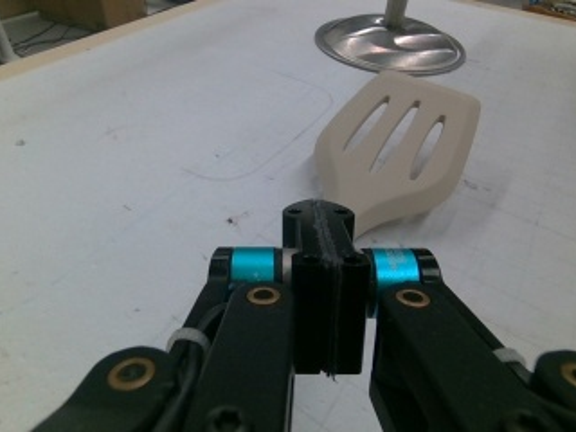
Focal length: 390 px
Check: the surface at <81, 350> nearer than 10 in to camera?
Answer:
Yes.
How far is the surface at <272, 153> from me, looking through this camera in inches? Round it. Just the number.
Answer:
10
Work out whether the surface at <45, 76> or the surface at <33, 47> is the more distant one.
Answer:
surface at <33, 47>
